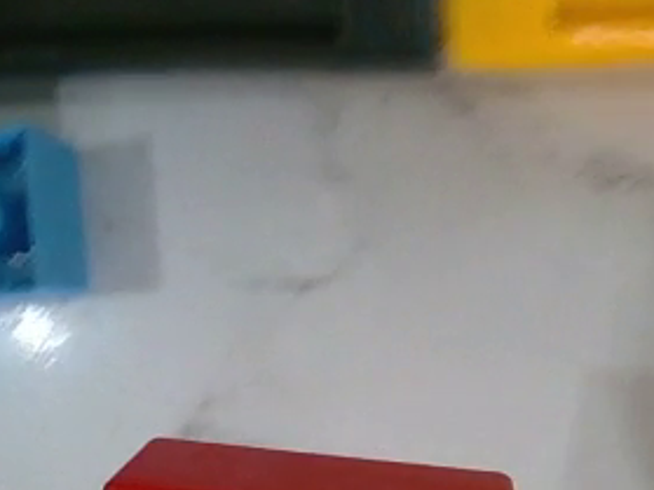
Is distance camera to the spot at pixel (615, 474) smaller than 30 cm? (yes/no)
Yes.
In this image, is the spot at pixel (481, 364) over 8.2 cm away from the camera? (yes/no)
Yes.
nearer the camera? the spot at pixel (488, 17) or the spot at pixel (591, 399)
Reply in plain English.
It looks like the spot at pixel (488, 17) is nearer.
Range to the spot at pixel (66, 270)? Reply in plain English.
Roughly 17.7 cm.
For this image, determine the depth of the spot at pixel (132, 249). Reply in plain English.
18.9 cm.
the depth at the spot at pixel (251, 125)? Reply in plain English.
I'd say 18.6 cm.
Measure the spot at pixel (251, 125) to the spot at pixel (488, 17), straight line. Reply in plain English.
My estimate is 6.2 cm.
